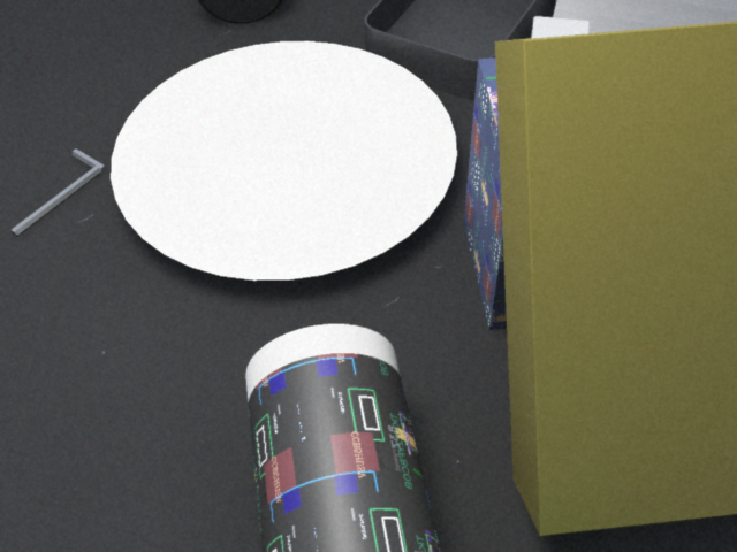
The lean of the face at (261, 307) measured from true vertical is 90°.
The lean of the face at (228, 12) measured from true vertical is 0°.
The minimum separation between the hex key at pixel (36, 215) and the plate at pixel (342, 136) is 1.9 centimetres.
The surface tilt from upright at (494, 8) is 90°.
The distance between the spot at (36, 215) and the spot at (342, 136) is 18.9 centimetres.
